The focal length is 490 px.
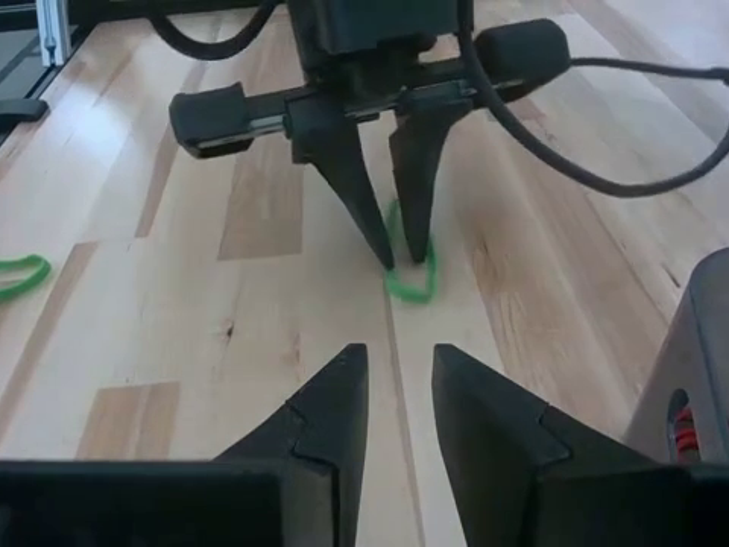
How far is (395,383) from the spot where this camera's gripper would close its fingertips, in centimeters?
11.0

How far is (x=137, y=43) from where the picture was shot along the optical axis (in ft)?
1.61

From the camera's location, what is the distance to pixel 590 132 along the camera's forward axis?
0.34 meters

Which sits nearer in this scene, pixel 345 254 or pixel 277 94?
pixel 277 94

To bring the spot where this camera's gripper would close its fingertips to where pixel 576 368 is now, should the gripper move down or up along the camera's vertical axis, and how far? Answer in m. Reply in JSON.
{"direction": "down", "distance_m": 0.022}

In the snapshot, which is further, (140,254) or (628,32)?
(628,32)

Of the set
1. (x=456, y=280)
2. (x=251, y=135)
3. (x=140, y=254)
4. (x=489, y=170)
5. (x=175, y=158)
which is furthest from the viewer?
(x=175, y=158)

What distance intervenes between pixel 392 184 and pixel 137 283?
159 mm

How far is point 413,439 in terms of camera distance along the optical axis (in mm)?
198

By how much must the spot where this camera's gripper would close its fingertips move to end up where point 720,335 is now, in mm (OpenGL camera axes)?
(104, 0, -47)

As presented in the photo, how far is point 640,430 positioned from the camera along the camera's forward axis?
17.9cm

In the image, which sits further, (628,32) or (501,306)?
(628,32)

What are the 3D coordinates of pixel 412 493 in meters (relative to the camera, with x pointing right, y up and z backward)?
(0.018, -0.082, -0.185)

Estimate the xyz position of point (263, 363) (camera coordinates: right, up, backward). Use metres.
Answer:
(-0.046, -0.041, -0.225)

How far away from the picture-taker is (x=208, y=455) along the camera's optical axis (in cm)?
19.7

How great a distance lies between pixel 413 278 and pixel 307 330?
0.06 meters

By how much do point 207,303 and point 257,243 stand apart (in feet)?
0.15

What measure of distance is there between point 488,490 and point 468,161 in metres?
0.27

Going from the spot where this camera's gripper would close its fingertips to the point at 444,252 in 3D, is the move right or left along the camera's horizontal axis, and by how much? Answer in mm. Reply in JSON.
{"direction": "right", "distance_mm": 34}

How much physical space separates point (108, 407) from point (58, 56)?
41.2 centimetres

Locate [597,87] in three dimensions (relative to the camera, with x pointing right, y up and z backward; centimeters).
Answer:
(17.6, 14.1, -37.7)

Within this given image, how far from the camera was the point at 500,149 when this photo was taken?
327mm

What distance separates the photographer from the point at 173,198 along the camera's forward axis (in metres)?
0.31

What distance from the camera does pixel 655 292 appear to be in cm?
24.2

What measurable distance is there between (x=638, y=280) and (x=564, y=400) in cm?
8.3

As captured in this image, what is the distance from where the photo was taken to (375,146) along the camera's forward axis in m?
0.34

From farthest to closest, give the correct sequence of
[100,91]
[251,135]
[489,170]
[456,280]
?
1. [100,91]
2. [489,170]
3. [456,280]
4. [251,135]
